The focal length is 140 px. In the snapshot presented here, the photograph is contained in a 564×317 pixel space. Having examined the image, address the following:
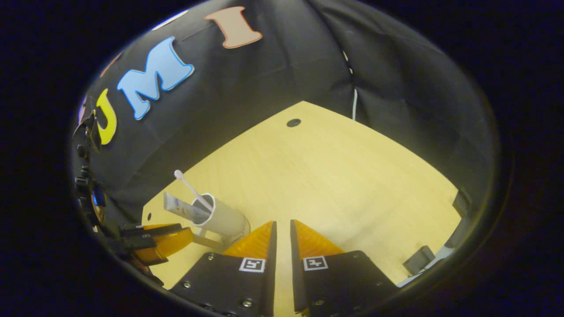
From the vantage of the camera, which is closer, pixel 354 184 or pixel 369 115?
pixel 354 184

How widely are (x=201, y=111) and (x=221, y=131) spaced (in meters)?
0.14

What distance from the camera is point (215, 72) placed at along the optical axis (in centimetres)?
38.2

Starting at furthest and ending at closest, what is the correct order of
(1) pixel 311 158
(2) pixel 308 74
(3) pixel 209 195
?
(2) pixel 308 74, (1) pixel 311 158, (3) pixel 209 195

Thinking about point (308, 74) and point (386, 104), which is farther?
point (308, 74)

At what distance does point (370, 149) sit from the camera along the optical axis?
0.32 m

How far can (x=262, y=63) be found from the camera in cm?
43.4

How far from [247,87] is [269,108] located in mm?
157

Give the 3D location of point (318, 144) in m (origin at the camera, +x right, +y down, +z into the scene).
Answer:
(0.109, -0.060, 0.408)

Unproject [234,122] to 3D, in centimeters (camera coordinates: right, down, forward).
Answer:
(-20.8, -20.0, 57.5)

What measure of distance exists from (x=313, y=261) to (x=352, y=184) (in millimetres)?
260

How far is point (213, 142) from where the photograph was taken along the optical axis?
593mm

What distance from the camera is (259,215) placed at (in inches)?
12.51

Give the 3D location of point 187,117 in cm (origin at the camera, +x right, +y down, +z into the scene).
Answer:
(-37.9, -20.6, 45.1)

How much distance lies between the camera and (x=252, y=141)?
0.55 metres

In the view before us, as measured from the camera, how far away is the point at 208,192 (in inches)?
17.27

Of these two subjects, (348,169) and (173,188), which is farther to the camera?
(173,188)

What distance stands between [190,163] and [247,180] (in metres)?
0.40

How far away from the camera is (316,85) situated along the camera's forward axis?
55.8cm

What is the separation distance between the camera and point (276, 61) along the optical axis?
1.465 feet

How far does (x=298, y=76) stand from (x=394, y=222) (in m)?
0.68

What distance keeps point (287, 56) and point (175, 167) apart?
79.0 centimetres

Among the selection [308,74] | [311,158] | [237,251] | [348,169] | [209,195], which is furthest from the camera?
[308,74]
